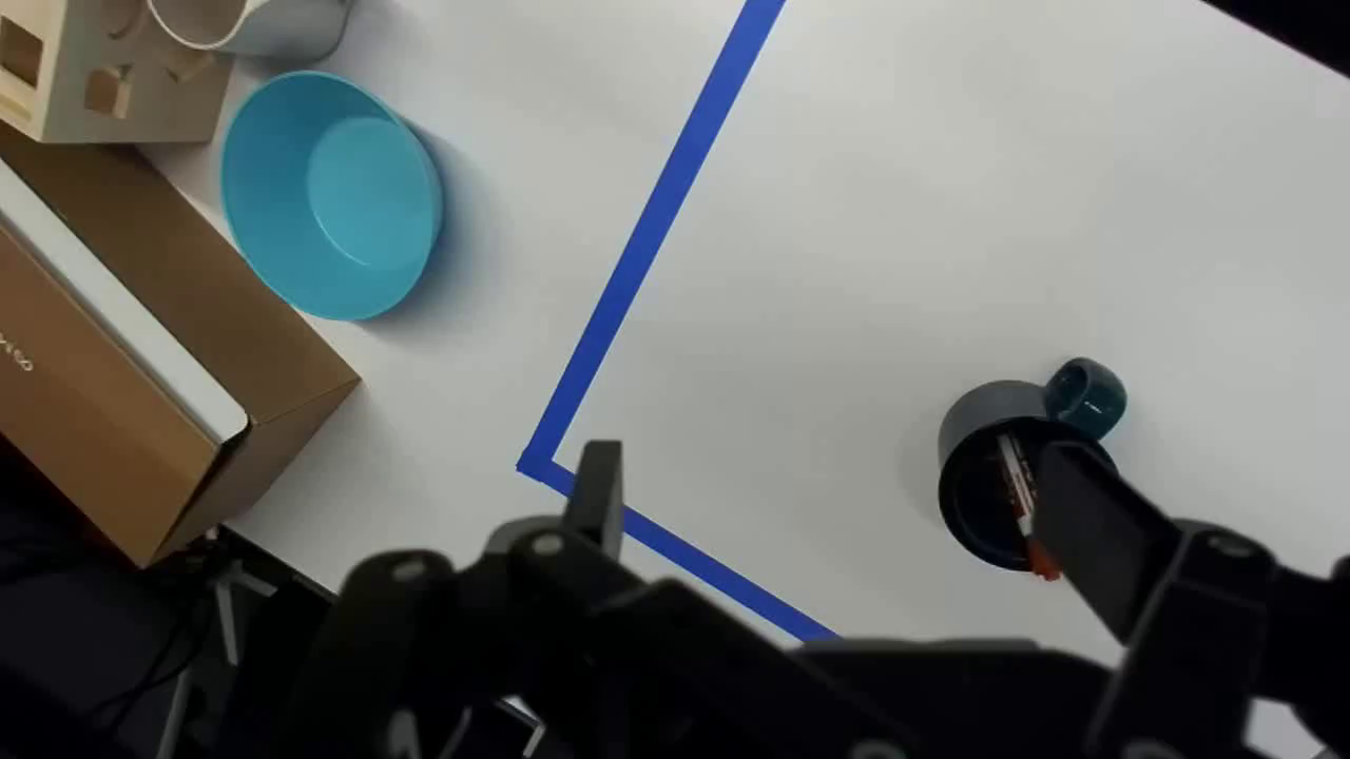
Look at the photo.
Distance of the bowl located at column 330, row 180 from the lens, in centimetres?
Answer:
62 centimetres
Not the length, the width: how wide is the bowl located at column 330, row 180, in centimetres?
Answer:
18 centimetres
